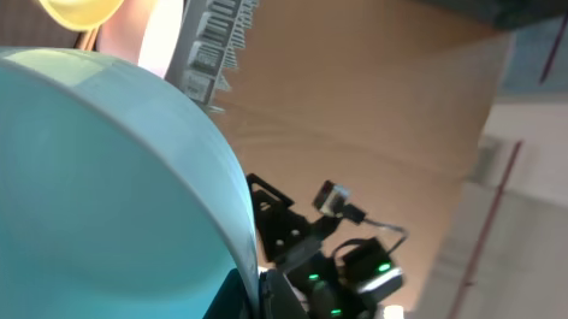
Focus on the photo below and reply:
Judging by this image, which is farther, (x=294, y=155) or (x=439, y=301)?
(x=439, y=301)

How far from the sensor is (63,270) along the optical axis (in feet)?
0.451

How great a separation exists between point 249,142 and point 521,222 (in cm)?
266.7

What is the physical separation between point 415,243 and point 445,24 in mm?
599

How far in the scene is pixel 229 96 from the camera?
102.5 centimetres

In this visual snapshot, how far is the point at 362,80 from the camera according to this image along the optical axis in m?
1.056

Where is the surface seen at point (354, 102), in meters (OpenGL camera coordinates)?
(0.185, 0.151, -1.063)

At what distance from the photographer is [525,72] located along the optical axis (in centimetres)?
237.0

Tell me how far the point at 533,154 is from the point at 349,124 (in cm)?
214.1

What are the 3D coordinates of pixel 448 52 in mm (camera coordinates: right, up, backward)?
(434, 285, -1071)

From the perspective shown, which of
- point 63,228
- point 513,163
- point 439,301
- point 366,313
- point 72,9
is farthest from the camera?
point 439,301

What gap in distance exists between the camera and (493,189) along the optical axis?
2.990 meters

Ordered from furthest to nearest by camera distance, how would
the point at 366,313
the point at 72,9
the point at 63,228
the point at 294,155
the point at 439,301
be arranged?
1. the point at 439,301
2. the point at 294,155
3. the point at 366,313
4. the point at 72,9
5. the point at 63,228

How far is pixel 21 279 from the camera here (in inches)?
5.02

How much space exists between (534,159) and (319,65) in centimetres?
226.4

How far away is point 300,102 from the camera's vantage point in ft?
3.439

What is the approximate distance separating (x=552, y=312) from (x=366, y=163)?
8.898ft

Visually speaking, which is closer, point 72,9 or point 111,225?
point 111,225

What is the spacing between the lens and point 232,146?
1.047m

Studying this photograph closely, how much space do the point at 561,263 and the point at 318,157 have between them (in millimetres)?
2696

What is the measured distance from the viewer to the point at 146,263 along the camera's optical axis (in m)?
0.143

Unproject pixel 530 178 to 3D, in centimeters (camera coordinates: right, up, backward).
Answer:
(172.5, -13.5, -290.4)
